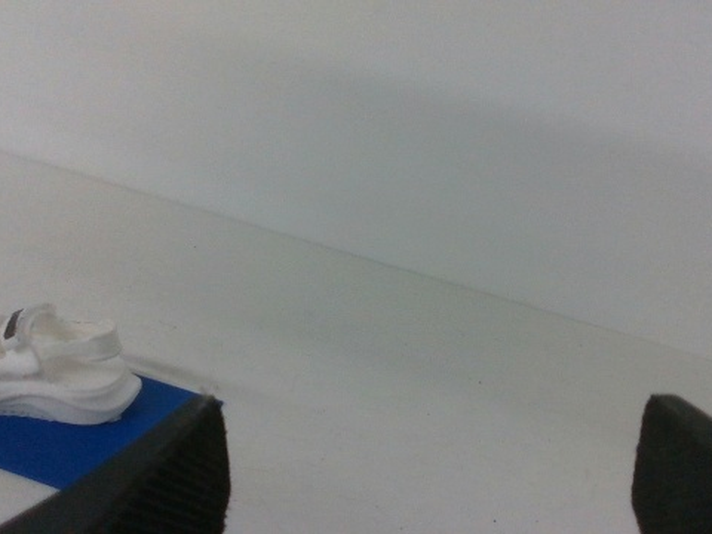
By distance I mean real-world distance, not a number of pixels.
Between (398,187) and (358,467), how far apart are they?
312mm

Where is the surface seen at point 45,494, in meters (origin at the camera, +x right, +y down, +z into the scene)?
(-0.150, 0.110, 0.332)

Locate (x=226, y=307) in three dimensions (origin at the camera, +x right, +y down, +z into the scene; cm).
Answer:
(-10.3, 3.2, 53.6)

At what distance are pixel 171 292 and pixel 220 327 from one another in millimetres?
59

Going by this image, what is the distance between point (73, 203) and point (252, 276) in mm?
203

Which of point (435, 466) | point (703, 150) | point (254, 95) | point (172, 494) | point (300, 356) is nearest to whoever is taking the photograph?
point (172, 494)

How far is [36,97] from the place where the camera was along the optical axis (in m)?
0.708

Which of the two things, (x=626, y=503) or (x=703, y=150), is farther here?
(x=703, y=150)

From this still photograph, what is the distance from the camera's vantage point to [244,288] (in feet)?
1.869

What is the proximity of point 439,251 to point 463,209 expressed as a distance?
4.8 cm

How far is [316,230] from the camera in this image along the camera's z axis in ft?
2.215

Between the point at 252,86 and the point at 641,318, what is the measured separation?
16.74 inches

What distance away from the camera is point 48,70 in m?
0.693

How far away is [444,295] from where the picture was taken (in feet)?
2.087

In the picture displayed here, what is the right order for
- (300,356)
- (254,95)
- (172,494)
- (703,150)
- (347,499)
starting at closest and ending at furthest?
(172,494) < (347,499) < (300,356) < (703,150) < (254,95)

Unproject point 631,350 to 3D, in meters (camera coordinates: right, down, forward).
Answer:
(0.254, 0.077, 0.609)

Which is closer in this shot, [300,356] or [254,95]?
[300,356]

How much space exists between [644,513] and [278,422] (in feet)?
1.069

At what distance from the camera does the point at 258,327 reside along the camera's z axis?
1.704ft

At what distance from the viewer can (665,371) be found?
585 millimetres

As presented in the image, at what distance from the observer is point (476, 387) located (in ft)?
1.635

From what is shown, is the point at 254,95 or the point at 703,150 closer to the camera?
the point at 703,150

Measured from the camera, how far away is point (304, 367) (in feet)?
1.572
